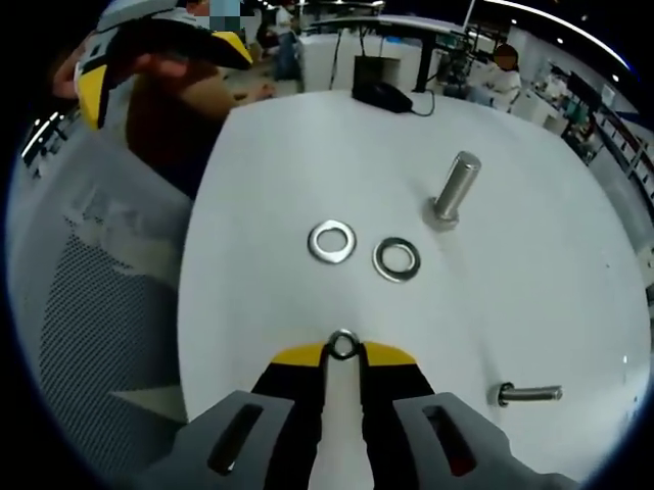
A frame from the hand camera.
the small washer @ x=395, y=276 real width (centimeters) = 3.5
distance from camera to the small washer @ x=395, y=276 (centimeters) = 14.6
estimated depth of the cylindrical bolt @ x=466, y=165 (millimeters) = 115
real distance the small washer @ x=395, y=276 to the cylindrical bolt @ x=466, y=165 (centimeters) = 9.0
